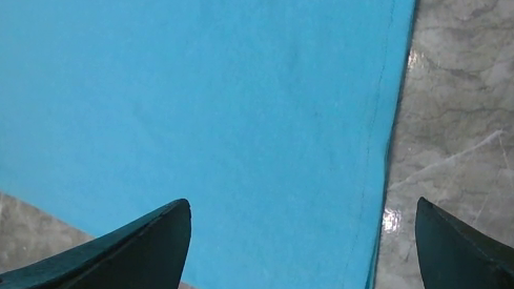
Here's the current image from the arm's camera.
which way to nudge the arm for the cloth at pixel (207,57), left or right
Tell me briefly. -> Left, no doubt.
